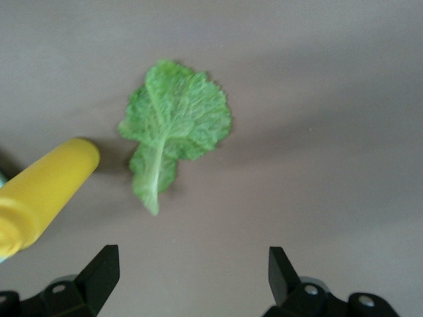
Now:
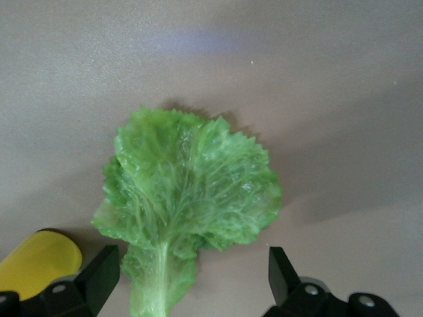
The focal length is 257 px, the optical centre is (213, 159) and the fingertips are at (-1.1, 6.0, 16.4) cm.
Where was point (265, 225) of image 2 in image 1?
[220, 138]
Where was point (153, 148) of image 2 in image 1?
[164, 83]
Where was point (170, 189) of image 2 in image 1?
[170, 110]
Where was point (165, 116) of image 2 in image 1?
[173, 67]
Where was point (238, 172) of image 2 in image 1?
[208, 105]
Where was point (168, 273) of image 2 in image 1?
[161, 165]
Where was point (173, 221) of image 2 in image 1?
[169, 129]
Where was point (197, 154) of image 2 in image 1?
[188, 90]
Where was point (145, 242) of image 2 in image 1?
[150, 142]
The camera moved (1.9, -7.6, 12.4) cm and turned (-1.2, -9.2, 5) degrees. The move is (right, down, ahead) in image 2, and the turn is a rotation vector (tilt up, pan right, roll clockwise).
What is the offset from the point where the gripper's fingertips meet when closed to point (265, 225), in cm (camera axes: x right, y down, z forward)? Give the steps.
Match in image 1: (220, 138)
Lens distortion: small
With the camera's turn undone = (220, 138) rotated by (1.2, 9.2, -5) degrees = (260, 130)
Parallax in y = 130 - 225 = -95 px
Pixels from centre = 130 - 159 = -29 px
Depth = (focal length * move down - pixels from centre * move ahead) / parallax = (257 * (-7.6) - (-29) * 12.4) / (-95) = (-1953.2 - (-359.6)) / (-95) = -1593.6 / (-95) = 16.8 cm
Right of the camera = (x - centre x) * depth / focal length = (265 - 213) * 16.8 / 257 = 3.4 cm
Down from the camera = (y - centre y) * depth / focal length = (225 - 159) * 16.8 / 257 = 4.3 cm
Offset = (right, down, depth) - fingertips = (3.4, 4.3, 16.8) - (-1.1, 6.0, 16.4) = (4.5, -1.7, 0.4) cm
Between the fingers? maybe
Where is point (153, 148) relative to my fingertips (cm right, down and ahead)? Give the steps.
Match in image 1: (164, 83)
Lens distortion: small
With the camera's turn undone = (164, 83) rotated by (1.2, 9.2, -5) degrees = (199, 81)
Parallax in y = 81 - 148 = -67 px
Pixels from centre = 81 - 159 = -78 px
Depth = (focal length * move down - pixels from centre * move ahead) / parallax = (257 * (-7.6) - (-78) * 12.4) / (-67) = (-1953.2 - (-967.2)) / (-67) = -986 / (-67) = 14.7 cm
Right of the camera = (x - centre x) * depth / focal length = (153 - 213) * 14.7 / 257 = -3.4 cm
Down from the camera = (y - centre y) * depth / focal length = (148 - 159) * 14.7 / 257 = -0.6 cm
Offset = (right, down, depth) - fingertips = (-3.4, -0.6, 14.7) - (-1.1, 6.0, 16.4) = (-2.3, -6.6, -1.7) cm
Between the fingers? no
